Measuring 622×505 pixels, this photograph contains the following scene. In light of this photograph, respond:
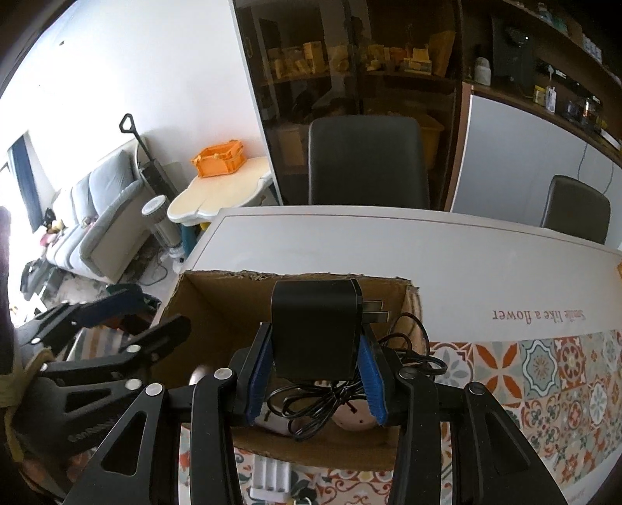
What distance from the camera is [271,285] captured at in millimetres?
219

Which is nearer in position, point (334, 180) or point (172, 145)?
point (334, 180)

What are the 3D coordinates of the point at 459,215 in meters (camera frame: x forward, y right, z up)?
(0.449, 0.318, 0.115)

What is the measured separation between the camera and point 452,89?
2.073 ft

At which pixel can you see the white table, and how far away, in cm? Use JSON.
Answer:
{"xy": [388, 248], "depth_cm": 41.7}

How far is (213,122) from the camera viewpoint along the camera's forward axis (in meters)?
1.226

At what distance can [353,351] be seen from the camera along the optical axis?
0.109m

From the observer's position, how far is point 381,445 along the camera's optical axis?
210mm

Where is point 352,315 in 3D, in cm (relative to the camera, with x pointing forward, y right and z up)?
(10.7, 1.7, -2.2)

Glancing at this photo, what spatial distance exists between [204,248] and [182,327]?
0.398 metres

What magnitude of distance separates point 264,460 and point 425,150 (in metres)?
1.173

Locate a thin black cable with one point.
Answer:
(331, 400)

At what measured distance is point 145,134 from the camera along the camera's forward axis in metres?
1.297

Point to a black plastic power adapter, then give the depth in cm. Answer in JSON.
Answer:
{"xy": [315, 330], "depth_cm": 10.9}

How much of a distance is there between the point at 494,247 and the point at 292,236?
41.5 centimetres

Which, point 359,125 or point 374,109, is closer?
point 359,125

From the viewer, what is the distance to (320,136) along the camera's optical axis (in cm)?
67.3

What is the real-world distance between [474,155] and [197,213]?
1.251 m

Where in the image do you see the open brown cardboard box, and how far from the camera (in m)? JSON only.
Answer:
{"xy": [218, 306], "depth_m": 0.275}

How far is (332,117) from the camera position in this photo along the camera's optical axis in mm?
654

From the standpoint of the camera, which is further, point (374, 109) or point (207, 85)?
point (207, 85)
